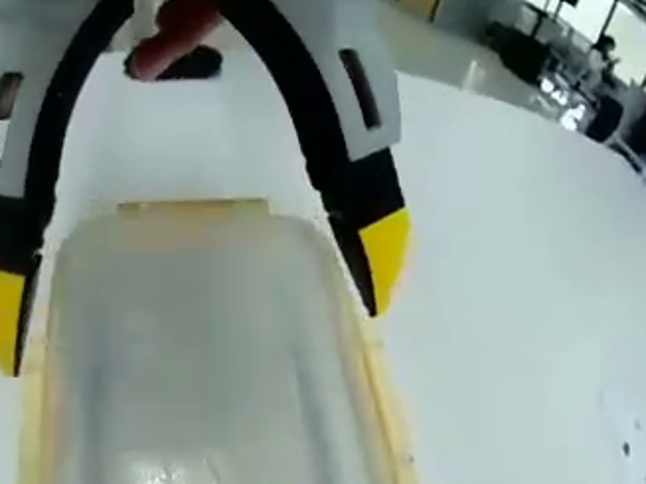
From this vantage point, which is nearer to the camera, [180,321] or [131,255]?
[180,321]

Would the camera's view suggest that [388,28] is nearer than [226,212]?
No

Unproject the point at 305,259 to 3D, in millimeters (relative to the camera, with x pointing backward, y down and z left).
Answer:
(-257, 11, 11)

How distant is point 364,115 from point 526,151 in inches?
18.80

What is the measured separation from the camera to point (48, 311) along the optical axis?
187 millimetres

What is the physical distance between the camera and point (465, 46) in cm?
404.6

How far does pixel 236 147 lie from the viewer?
328 millimetres

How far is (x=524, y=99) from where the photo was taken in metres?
3.445

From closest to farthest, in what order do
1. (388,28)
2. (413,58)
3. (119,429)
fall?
(119,429) < (413,58) < (388,28)

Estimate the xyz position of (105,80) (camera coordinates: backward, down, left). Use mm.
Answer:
(-372, -180, 209)

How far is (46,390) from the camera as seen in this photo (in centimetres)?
15.7

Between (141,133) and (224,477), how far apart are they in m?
0.273

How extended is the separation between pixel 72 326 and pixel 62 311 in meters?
0.013

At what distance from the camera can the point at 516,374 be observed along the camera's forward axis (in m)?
0.256

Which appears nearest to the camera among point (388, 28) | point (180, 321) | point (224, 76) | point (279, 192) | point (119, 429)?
point (119, 429)

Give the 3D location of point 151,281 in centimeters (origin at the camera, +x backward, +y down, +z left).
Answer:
(-21.4, 2.0, 9.3)

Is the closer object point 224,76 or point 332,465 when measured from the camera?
point 332,465

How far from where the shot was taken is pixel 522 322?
0.290 m

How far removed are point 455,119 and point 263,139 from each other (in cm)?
27.8

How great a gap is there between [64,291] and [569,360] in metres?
0.357

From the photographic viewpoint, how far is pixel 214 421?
17.2cm

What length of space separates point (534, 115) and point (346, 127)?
682 mm

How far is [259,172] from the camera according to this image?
0.312 meters
